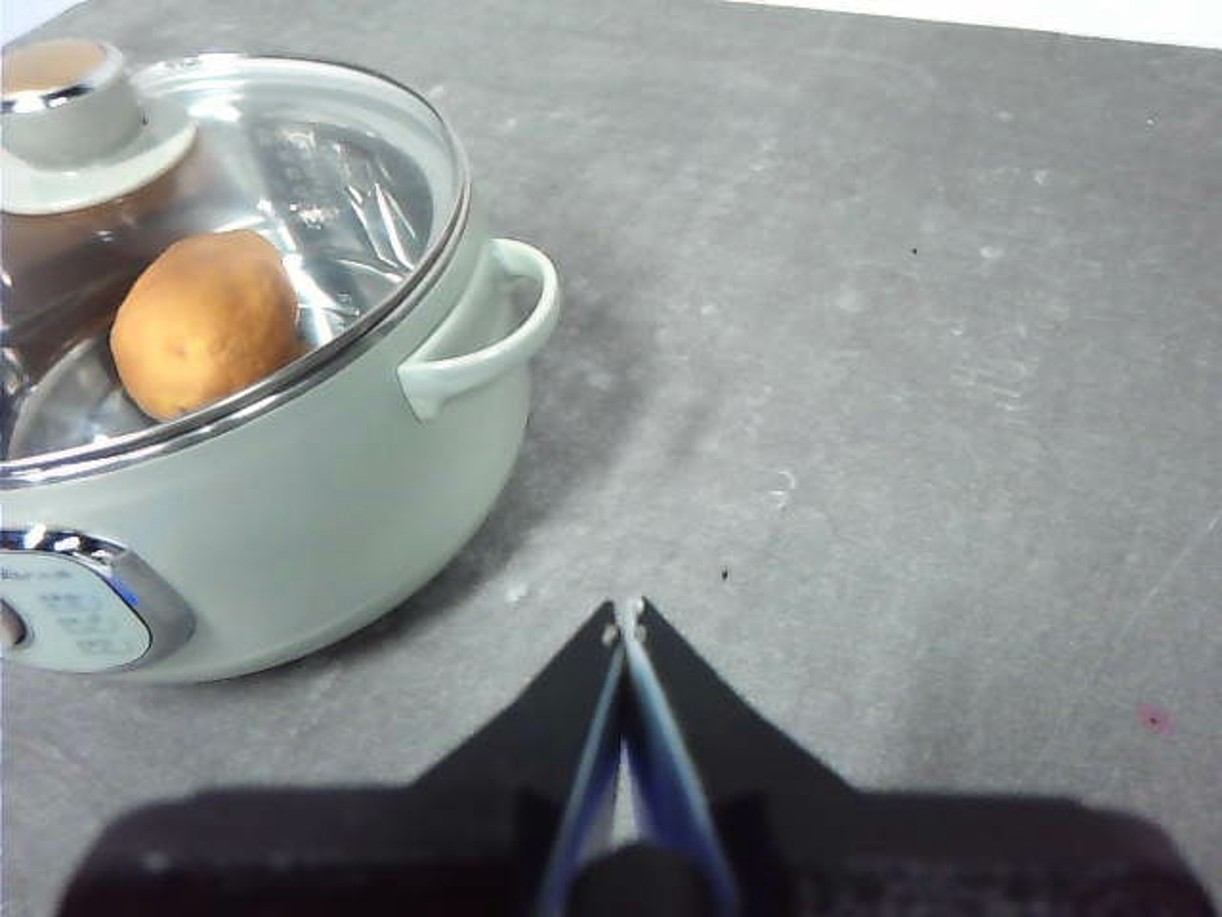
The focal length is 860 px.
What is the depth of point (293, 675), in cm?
33.8
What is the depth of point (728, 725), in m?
0.09
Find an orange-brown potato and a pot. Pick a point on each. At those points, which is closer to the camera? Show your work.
Orange-brown potato: pixel (207, 321), depth ≈ 32.5 cm
Pot: pixel (251, 497), depth ≈ 25.9 cm
Compare the depths: 25.9 < 32.5
Closer: pot
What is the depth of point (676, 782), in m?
0.09
